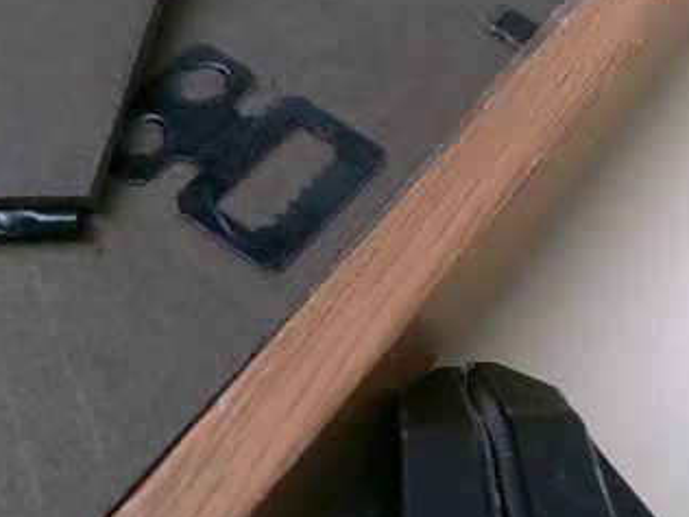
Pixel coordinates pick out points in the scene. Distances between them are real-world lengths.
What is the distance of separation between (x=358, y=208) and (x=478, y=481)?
36mm

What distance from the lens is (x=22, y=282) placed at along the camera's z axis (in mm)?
91

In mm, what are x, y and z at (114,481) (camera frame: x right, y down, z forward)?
(-21, 20, 77)

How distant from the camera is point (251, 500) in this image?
2.79 inches

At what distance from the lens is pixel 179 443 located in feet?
0.247

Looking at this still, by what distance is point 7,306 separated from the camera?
0.089 m

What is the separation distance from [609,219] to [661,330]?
0.017 meters

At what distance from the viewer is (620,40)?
0.330 ft

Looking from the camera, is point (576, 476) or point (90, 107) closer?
point (576, 476)

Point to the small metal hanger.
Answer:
[243,173]

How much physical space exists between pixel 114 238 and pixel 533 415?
0.160 ft

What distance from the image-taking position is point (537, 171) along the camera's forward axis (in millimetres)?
92

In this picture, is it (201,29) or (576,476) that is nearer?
(576,476)

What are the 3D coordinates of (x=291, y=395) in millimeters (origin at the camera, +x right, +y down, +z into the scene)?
(-5, 12, 77)

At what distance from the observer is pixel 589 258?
0.110 meters

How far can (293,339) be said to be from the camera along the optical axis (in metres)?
0.081
